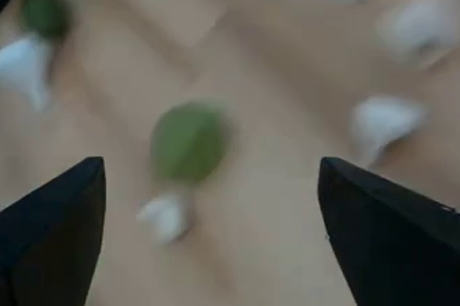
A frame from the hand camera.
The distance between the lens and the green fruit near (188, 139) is 304 millimetres.
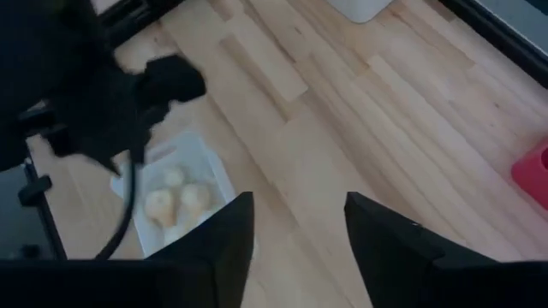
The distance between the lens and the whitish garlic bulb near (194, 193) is 401 millimetres.
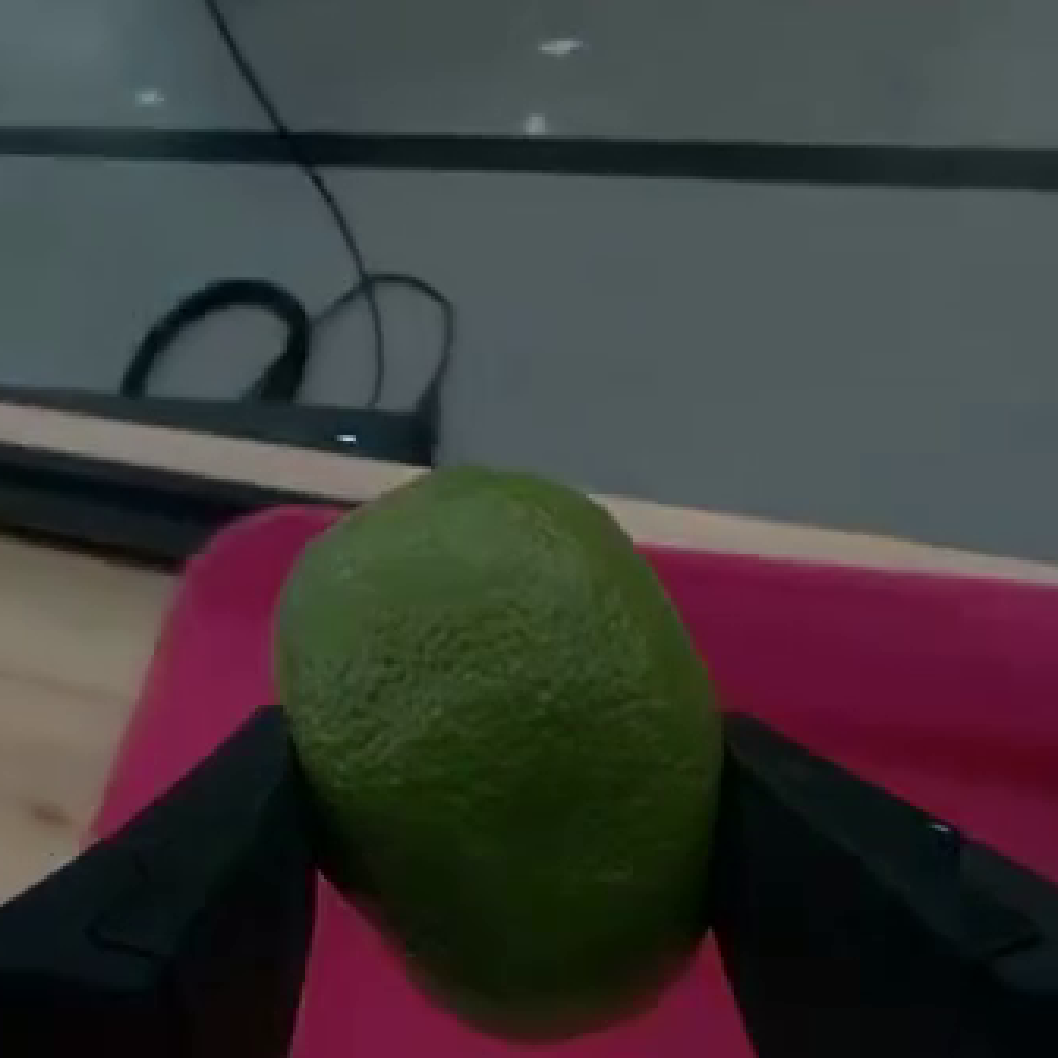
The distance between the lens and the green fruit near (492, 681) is 87 millimetres.
